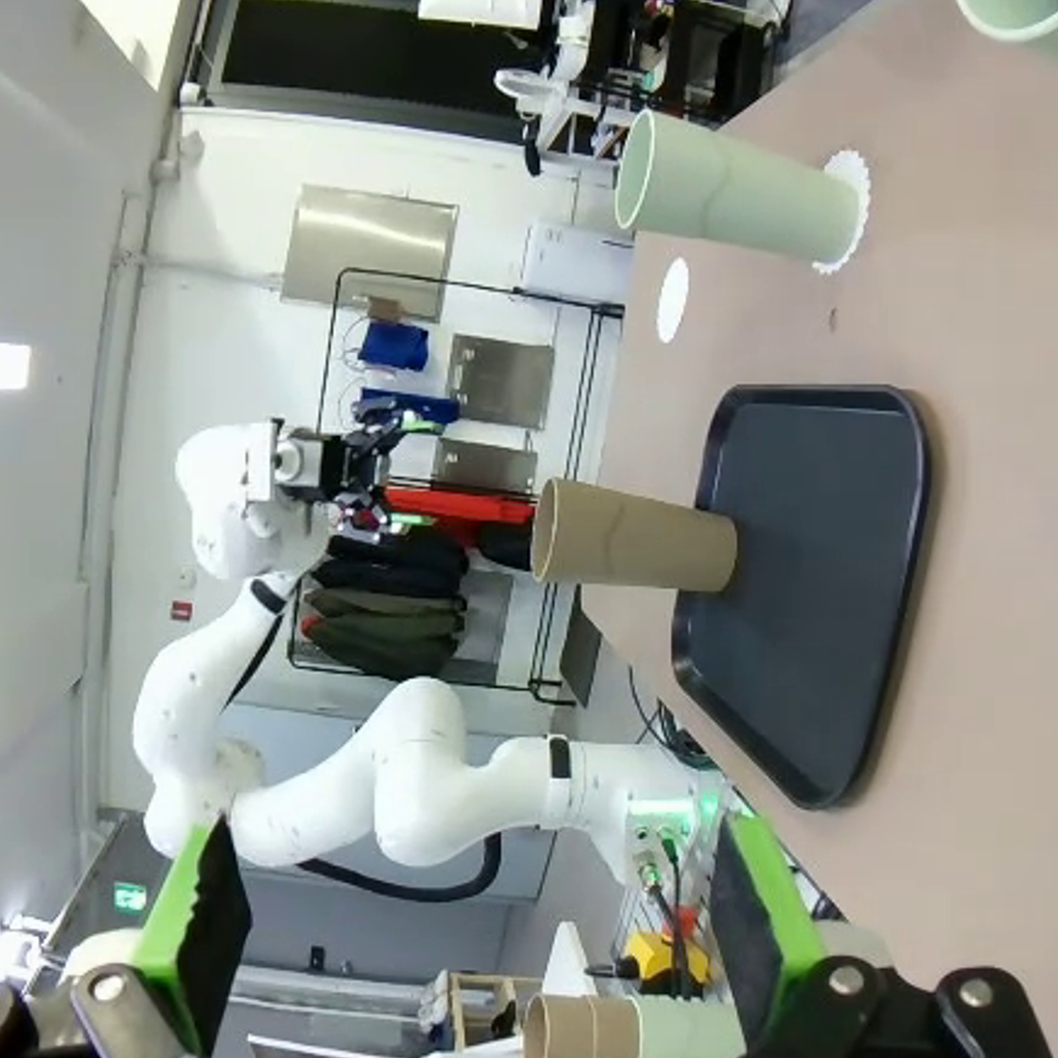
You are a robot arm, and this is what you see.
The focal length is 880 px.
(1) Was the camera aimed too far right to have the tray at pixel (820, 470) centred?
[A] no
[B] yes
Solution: [A] no
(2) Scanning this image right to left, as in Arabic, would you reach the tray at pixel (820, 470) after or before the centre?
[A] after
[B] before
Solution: [B] before
